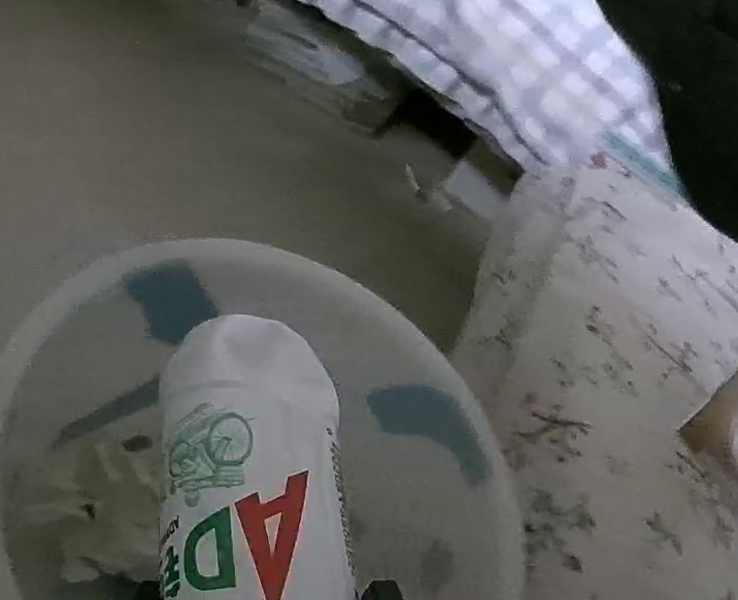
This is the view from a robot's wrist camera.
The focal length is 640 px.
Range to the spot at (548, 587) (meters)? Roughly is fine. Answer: I'd estimate 0.19 m.
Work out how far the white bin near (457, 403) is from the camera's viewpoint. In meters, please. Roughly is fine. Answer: That's 0.23 m.
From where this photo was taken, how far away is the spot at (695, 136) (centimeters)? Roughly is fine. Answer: Somewhere near 46 cm.
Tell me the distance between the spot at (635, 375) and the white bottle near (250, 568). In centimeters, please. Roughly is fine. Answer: Looks like 25 cm.
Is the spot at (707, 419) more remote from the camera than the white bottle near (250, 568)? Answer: yes
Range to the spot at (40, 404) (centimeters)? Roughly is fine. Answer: Approximately 16 cm.
